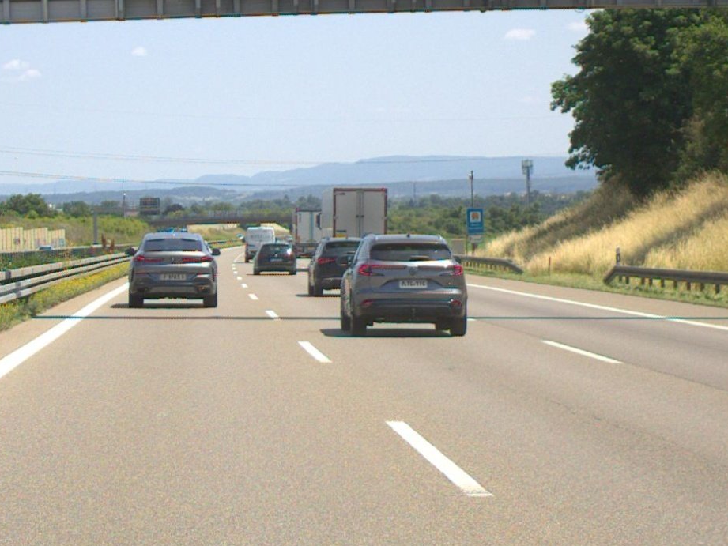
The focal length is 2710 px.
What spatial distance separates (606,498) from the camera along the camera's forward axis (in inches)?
618

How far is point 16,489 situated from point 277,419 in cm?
646

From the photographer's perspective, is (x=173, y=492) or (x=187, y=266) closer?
(x=173, y=492)

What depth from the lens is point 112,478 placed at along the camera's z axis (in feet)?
54.8

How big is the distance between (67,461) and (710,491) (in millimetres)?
4307

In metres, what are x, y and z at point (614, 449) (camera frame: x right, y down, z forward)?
(1.77, 1.24, 19.37)

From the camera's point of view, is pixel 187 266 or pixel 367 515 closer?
pixel 367 515

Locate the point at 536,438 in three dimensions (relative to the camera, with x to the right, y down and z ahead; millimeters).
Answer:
(1288, 1226, 20355)

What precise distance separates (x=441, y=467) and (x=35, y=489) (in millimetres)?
3019

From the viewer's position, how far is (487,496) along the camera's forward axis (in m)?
15.8

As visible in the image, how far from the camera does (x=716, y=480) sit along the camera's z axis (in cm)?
1709

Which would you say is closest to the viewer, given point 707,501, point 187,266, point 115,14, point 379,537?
point 379,537

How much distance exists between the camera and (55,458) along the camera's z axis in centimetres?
1809

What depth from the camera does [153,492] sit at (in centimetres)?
1577

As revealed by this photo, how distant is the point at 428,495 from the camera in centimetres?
1575

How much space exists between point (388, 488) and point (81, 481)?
186 cm

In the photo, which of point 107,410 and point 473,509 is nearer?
point 473,509

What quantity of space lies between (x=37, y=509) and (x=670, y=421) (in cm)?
874

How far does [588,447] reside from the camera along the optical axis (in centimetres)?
1940

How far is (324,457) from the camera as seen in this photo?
1839cm

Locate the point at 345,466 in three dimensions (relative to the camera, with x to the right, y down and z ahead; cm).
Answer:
(-12, 126, 1768)

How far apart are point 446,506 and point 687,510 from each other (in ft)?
4.32

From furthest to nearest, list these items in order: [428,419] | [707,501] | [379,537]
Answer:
[428,419], [707,501], [379,537]
